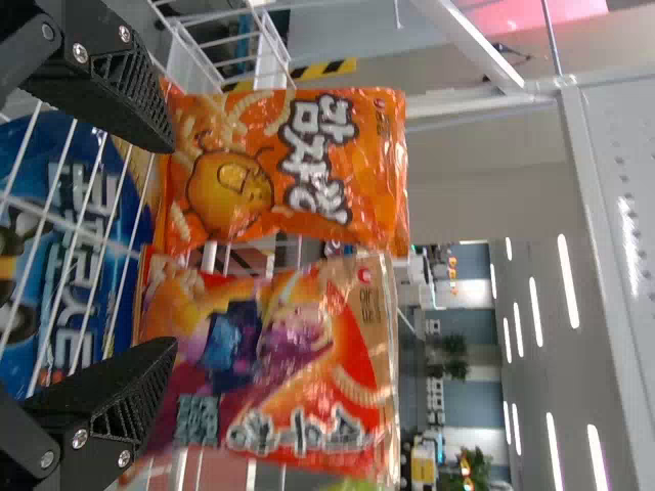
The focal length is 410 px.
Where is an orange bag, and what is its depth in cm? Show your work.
Pixel: (246, 164)
Edge pixels: (160, 171), (406, 172)
Span in pixels = √((406 - 160)² + (172 - 171)²) = 246 px
Physical span ≈ 21.5 cm
Distance from the camera = focal length × physical span / span in pixels = 410 × 21.5 / 246 = 35.8 cm
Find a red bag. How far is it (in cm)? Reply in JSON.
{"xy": [276, 358], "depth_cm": 27.1}
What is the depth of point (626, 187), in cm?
31.4
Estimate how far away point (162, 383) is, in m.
0.145
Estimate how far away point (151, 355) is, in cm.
14.5
